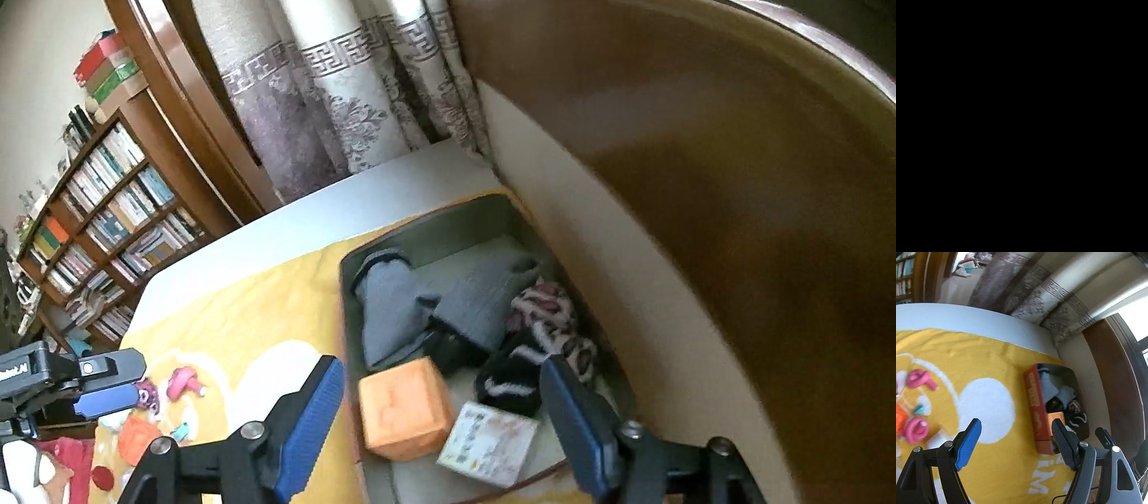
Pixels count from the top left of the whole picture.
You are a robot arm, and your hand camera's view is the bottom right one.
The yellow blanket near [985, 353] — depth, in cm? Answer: 32
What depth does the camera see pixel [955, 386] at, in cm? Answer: 24
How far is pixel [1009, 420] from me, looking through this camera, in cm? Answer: 27
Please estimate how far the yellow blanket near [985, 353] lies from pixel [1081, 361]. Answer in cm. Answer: 33
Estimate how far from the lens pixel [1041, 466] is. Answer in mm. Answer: 249
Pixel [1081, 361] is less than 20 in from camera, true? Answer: yes
